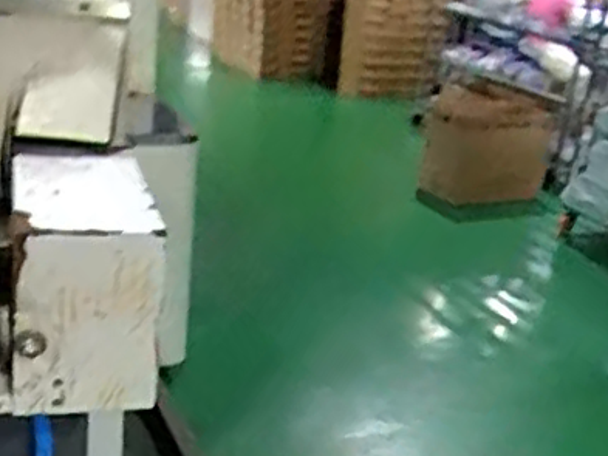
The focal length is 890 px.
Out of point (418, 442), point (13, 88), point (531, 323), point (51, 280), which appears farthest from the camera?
point (531, 323)

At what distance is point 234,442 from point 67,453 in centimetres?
122.7

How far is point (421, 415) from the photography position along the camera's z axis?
2425 mm

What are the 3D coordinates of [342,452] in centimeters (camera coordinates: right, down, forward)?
(9.9, 57.6, 227.5)

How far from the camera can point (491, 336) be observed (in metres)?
2.858

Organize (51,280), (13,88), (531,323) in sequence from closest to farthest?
(51,280), (13,88), (531,323)

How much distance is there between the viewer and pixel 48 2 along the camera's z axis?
104.1 centimetres

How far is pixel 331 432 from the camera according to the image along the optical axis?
2371 millimetres

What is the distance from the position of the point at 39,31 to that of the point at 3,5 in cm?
6.3

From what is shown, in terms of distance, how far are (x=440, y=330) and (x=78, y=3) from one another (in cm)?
207.0

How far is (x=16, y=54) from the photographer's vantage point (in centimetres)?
104.7

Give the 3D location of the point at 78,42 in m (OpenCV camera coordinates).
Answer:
(-0.260, -0.214, 1.030)

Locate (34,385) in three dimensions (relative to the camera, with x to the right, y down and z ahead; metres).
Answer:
(-0.275, 0.161, 0.912)

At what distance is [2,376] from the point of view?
3.033 feet

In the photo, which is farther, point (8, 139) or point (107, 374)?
point (8, 139)

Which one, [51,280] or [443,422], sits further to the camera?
[443,422]

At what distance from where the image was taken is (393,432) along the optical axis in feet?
7.696

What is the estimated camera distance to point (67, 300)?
879 mm

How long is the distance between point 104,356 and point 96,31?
1.234 ft

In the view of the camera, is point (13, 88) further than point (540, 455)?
No

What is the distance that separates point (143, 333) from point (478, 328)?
2101 millimetres

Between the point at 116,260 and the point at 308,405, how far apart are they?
1718mm

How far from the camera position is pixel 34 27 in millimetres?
1040
